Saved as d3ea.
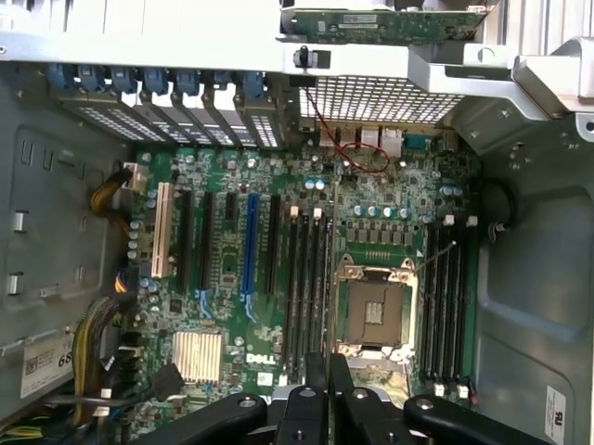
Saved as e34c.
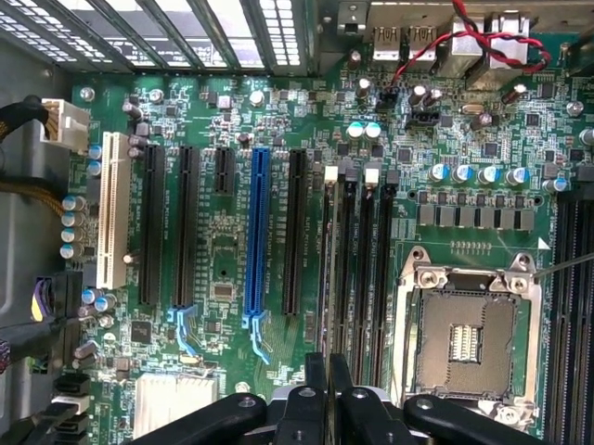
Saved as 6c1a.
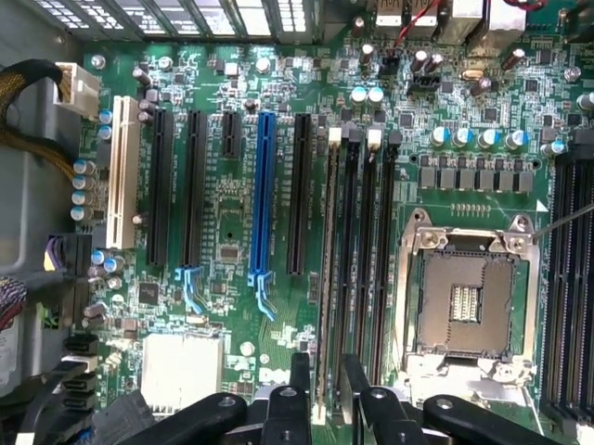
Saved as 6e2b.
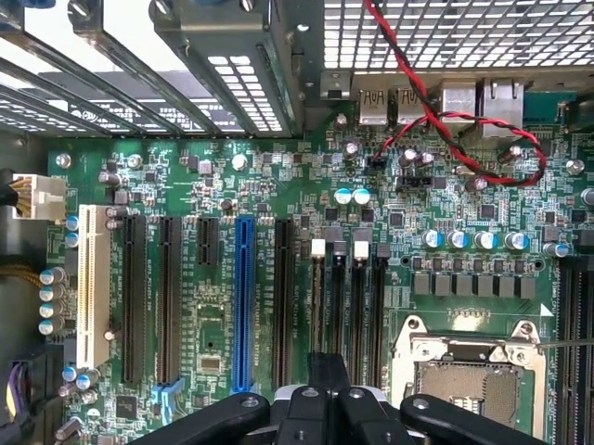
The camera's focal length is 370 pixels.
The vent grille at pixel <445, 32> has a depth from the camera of 5 inches.
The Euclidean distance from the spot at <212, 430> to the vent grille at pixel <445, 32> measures 6 inches.
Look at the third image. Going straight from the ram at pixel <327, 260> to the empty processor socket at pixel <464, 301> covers 3 inches.
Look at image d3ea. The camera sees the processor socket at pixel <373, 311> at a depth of 13 inches.
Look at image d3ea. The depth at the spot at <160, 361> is 13 inches.
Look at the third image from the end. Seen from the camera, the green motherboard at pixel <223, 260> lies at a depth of 8 inches.
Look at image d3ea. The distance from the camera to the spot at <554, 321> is 9 inches.
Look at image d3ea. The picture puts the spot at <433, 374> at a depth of 13 inches.
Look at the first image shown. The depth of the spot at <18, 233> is 9 inches.
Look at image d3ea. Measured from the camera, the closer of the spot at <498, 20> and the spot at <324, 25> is the spot at <324, 25>.
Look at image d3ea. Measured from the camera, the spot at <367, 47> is 7 inches away.
